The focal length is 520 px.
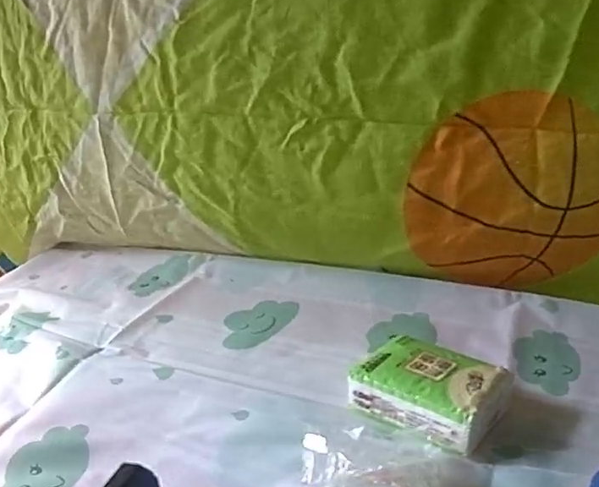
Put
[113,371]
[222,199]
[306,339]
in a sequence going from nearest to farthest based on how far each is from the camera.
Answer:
[113,371] → [306,339] → [222,199]

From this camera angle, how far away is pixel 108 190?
16.84 inches

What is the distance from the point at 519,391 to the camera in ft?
0.836

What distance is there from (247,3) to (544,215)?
0.783 ft

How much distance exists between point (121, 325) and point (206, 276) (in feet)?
0.296

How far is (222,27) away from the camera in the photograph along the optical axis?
0.331 m

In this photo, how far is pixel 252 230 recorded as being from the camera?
39.7 cm

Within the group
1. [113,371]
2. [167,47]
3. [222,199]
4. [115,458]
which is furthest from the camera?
[222,199]

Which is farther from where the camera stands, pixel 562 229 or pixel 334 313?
pixel 334 313

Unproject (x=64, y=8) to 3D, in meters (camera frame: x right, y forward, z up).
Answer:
(-0.198, 0.368, 0.200)

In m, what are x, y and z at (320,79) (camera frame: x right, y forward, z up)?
(0.011, 0.321, 0.105)

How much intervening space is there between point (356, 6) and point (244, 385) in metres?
0.233

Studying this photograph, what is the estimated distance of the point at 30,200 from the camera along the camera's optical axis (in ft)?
1.548

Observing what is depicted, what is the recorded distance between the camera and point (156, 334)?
336 mm

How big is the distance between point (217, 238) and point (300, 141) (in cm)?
11.8

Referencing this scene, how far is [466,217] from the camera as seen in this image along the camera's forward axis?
12.81 inches

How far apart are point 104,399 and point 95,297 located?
0.489 ft

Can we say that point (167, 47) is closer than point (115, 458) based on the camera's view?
No

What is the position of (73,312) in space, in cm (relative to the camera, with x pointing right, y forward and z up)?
(-17.8, 37.6, -4.8)

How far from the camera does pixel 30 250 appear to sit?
51.9 cm

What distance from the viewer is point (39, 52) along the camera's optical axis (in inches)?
15.48

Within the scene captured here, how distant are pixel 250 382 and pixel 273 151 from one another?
0.522ft

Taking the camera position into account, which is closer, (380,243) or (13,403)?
(13,403)
